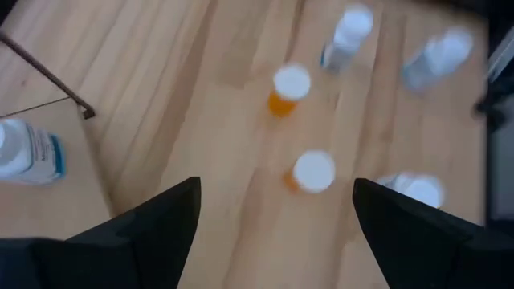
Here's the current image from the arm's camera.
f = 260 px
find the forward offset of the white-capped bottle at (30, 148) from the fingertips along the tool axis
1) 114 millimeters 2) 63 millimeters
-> 1
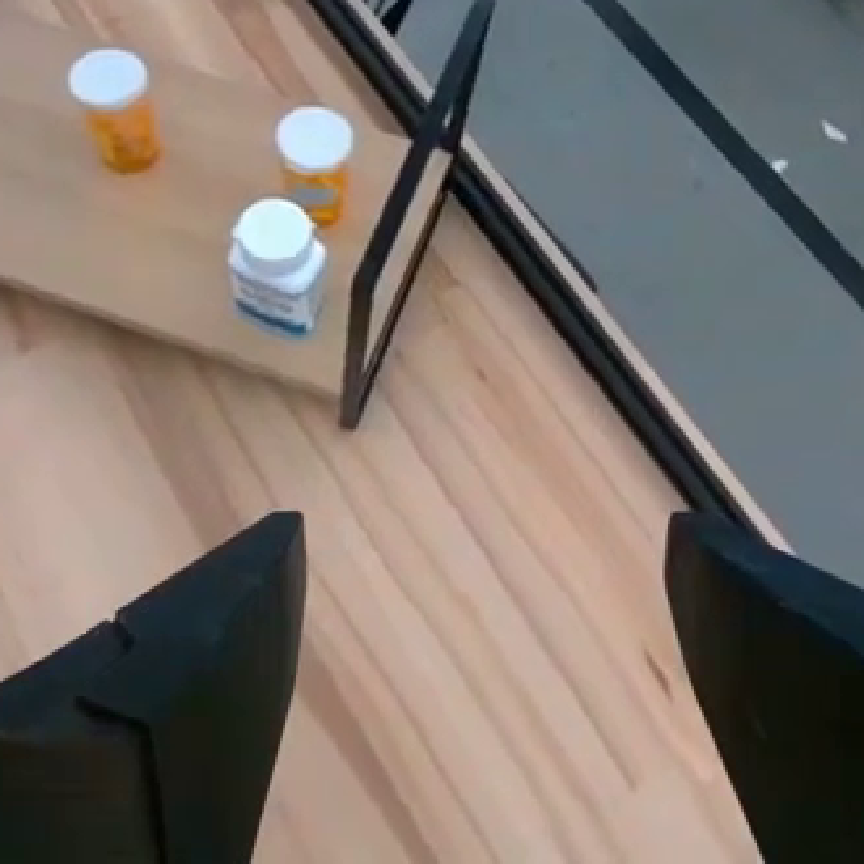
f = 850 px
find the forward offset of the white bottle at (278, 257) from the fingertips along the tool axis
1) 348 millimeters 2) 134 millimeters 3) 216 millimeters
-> 1
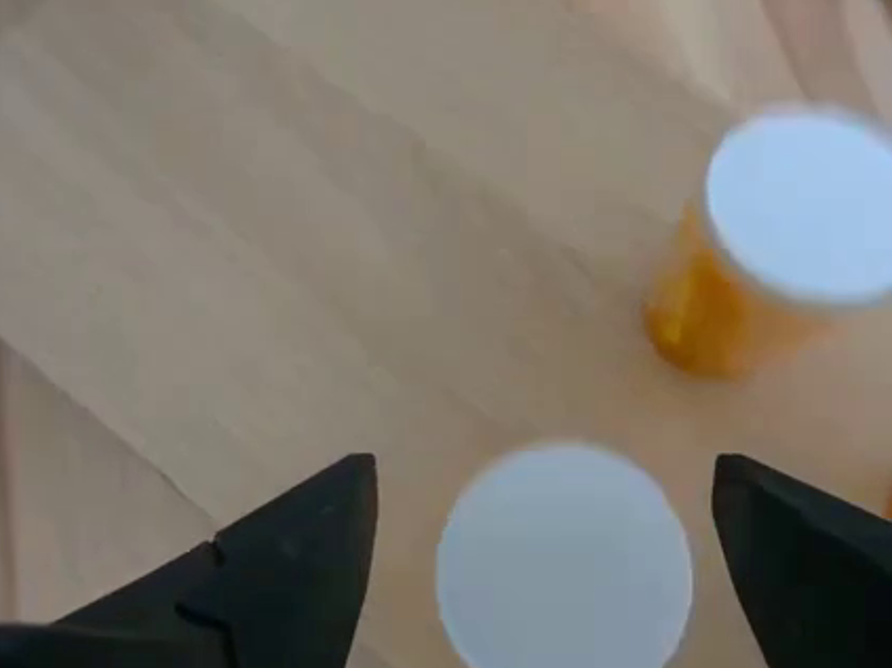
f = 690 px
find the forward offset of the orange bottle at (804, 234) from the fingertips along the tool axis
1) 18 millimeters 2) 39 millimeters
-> 2
